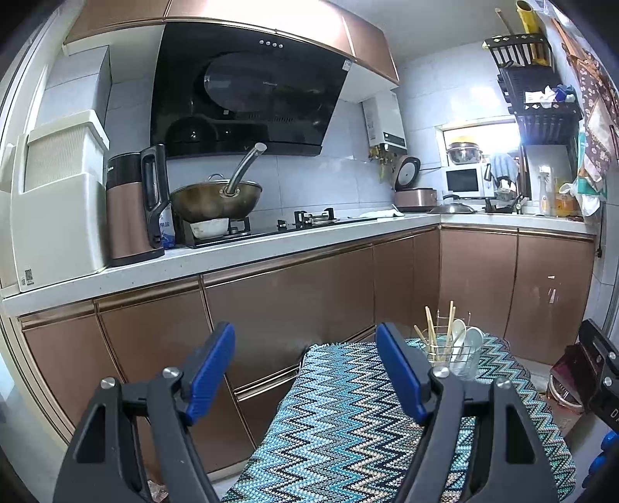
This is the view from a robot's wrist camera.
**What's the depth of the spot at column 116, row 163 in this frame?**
Maybe 38cm.

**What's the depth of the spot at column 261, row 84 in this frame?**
Maybe 74cm.

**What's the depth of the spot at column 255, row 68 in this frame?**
Maybe 68cm.

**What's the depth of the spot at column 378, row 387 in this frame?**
Maybe 47cm.

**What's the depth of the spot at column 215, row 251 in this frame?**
Maybe 49cm.

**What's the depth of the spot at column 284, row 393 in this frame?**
Maybe 63cm.

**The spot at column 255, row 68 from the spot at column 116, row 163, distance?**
It comes to 65cm.

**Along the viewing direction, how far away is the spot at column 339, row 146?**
Maybe 139cm.

